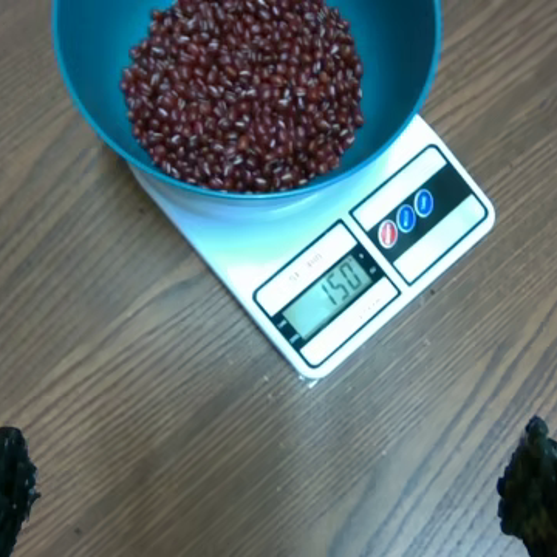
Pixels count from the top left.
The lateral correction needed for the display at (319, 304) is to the right.
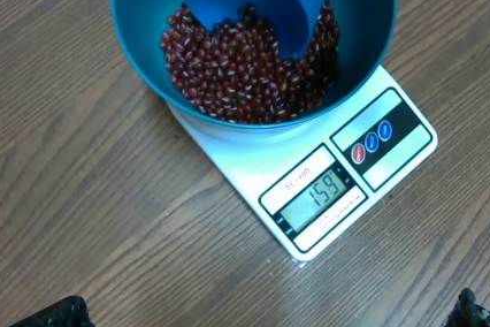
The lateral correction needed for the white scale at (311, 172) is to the right.
